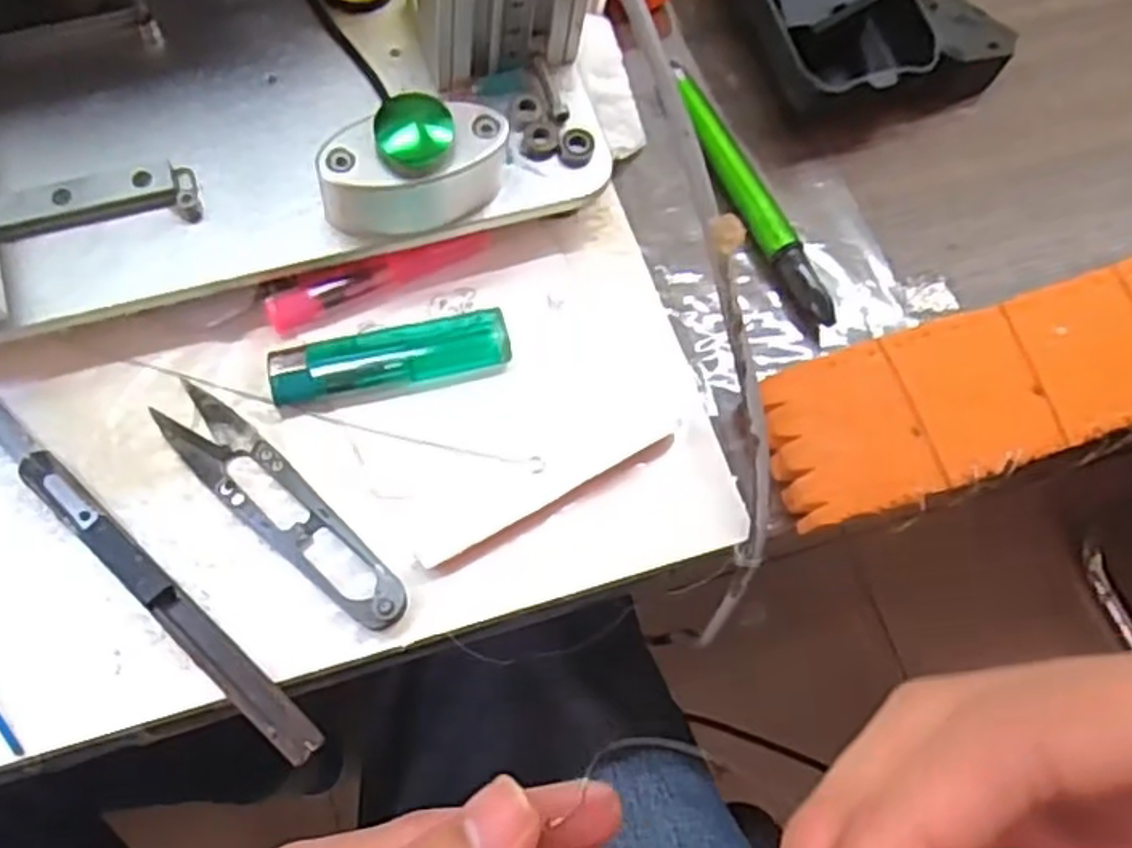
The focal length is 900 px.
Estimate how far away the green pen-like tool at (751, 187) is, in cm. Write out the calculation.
Edge pixels: (674, 66), (830, 328)
Real span across the line of sight ≈ 10.7 cm
Apparent span = sqrt((830 - 674)^2 + (328 - 66)^2) = 305 px
Depth = focal length * real span / apparent span = 900 * 10.7 / 305 = 31.6 cm
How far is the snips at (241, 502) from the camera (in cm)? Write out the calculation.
Edge pixels: (183, 384), (406, 609)
Real span across the line of sight ≈ 9.8 cm
Apparent span = sqrt((406 - 183)^2 + (609 - 384)^2) = 317 px
Depth = focal length * real span / apparent span = 900 * 9.8 / 317 = 27.8 cm
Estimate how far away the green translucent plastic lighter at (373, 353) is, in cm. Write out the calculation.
Edge pixels: (268, 383), (509, 339)
Real span across the line of sight ≈ 8.0 cm
Apparent span = sqrt((509 - 268)^2 + (383 - 339)^2) = 245 px
Depth = focal length * real span / apparent span = 900 * 8.0 / 245 = 29.4 cm
